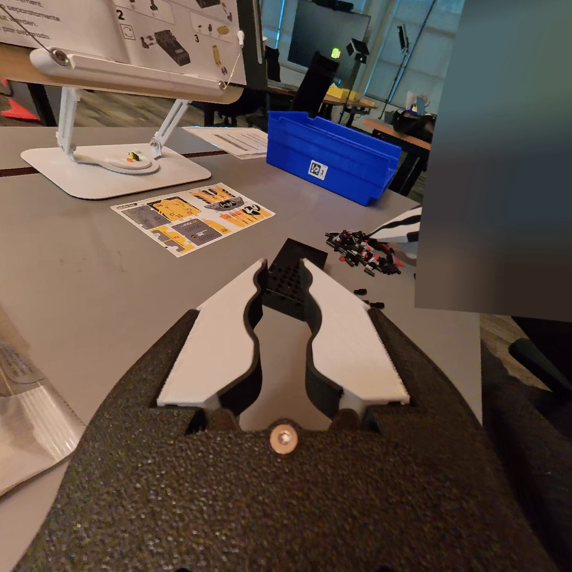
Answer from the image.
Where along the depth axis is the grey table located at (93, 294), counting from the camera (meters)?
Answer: 0.211 m
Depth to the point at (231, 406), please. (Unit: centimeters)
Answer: 6.8 cm
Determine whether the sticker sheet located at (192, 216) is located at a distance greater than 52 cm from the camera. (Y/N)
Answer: N
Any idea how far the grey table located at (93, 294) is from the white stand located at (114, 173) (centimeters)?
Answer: 25.1 cm
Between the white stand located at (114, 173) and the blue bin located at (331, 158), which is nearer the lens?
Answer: the white stand
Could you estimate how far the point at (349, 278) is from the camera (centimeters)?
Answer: 32.4 cm
